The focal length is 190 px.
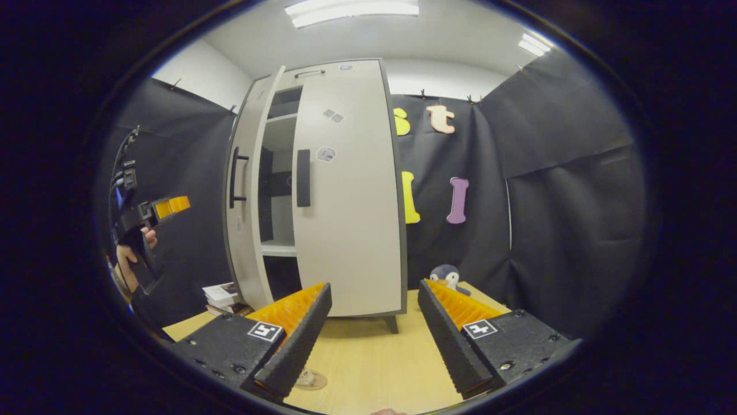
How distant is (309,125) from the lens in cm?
43.4

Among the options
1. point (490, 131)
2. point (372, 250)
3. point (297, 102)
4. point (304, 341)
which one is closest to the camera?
point (304, 341)

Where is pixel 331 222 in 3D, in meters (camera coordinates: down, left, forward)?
(0.027, 0.087, 0.421)

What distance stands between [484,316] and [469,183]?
3.464ft

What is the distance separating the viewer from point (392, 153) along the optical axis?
431mm

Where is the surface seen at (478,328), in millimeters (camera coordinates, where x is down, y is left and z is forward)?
(67, -55, 64)

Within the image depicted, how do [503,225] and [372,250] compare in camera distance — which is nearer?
[372,250]

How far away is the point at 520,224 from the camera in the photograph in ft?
2.667

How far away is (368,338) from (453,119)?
1.343m

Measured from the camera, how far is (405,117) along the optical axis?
38.53 inches

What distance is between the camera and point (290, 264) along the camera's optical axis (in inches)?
29.64

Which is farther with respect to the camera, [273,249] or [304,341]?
[273,249]

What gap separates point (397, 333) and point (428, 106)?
135.6 centimetres

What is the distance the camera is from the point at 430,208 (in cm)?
95.4

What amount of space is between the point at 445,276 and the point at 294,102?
2.903 ft

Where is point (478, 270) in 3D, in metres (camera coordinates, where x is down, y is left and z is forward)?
(0.419, -0.688, 0.964)

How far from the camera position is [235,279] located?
412 mm

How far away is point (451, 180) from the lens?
95.1cm

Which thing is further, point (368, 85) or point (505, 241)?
point (505, 241)

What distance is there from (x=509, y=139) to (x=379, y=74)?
867 mm

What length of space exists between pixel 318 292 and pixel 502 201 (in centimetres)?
117.2

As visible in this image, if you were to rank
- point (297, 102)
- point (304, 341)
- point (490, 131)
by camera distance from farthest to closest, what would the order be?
1. point (490, 131)
2. point (297, 102)
3. point (304, 341)

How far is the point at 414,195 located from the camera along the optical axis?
950mm
